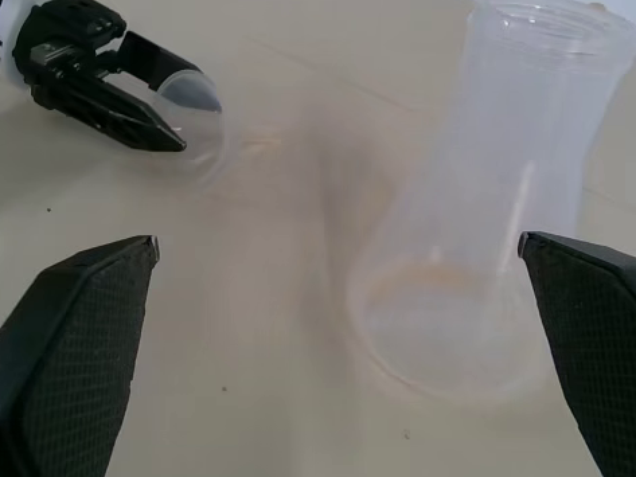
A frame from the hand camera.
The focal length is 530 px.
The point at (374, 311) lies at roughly 22.4cm from the camera.
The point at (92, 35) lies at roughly 27.4cm from the camera.
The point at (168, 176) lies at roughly 28.8cm from the camera.
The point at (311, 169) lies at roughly 30.6cm from the camera.
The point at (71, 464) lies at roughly 6.6cm from the camera.
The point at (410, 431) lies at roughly 18.3cm from the camera.
